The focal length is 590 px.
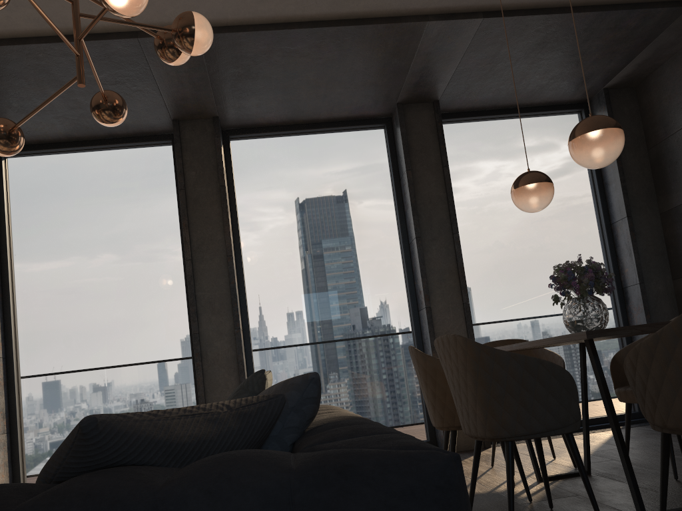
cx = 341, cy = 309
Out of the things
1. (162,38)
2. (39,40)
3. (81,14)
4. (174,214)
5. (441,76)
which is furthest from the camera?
(174,214)

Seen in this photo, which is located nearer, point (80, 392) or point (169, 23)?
point (169, 23)

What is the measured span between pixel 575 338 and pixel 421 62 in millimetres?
3007

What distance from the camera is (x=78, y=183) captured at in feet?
16.6

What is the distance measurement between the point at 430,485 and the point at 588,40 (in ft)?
15.0

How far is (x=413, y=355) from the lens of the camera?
303 cm

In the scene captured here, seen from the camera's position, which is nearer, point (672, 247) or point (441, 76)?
point (441, 76)

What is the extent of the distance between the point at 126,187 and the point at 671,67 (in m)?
4.71

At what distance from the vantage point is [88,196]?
16.6 ft

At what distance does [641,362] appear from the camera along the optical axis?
202 centimetres

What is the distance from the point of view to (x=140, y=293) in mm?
4986

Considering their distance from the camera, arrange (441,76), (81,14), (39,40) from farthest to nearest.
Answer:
(441,76) → (39,40) → (81,14)

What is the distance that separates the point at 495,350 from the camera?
2.29 meters

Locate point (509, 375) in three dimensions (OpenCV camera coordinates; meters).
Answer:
(0.66, 0.26, 2.29)

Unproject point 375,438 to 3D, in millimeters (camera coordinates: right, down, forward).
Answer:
(65, 245, 1111)

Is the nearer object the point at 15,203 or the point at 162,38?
the point at 162,38

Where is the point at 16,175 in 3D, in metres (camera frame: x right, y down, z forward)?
(-2.76, -1.14, 5.01)

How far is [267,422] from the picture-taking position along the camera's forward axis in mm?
1350

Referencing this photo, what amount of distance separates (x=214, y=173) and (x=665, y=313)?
4.07 m

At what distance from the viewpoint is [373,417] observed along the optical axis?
5.04 meters

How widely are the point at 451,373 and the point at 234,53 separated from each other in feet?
9.27

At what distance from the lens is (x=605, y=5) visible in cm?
410

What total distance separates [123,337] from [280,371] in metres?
1.34
